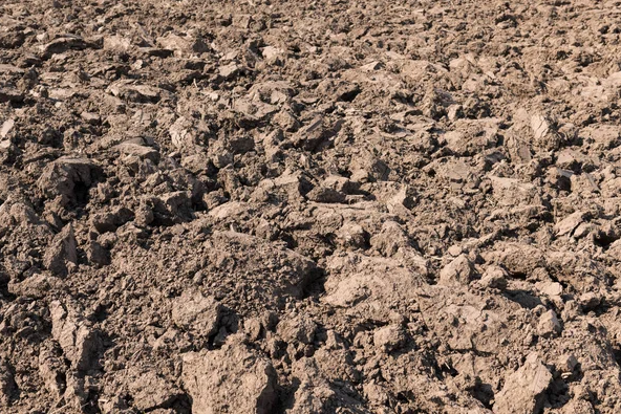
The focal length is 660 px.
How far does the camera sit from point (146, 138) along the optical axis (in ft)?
13.3

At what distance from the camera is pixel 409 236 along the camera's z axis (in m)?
3.32

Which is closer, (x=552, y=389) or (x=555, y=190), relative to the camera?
(x=552, y=389)

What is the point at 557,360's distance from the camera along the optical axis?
8.56 feet

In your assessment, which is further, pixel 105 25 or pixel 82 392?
pixel 105 25

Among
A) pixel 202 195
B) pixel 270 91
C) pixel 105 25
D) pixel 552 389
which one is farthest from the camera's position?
pixel 105 25

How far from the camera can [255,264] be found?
10.0 feet

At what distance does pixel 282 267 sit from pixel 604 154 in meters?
2.24

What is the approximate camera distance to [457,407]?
8.17 ft

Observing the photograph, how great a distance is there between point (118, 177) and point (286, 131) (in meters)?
1.13

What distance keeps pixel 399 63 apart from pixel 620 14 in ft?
7.61

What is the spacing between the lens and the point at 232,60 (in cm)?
516

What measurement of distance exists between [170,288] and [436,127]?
2179 mm

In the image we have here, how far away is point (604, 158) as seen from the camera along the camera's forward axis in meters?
4.01

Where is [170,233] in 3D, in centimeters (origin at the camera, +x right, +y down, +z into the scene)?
(-69, 13, 327)

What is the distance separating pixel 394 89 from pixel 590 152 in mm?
1383

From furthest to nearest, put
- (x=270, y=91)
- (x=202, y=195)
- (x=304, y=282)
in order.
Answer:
1. (x=270, y=91)
2. (x=202, y=195)
3. (x=304, y=282)

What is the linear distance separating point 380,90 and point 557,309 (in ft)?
7.61

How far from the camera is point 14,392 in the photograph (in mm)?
2632

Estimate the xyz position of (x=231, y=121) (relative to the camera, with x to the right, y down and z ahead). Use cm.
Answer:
(-51, -55, 422)

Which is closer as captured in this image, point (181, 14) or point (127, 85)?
point (127, 85)

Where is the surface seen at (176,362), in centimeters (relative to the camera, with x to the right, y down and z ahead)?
(-54, 62, 266)

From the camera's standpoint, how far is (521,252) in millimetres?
3176
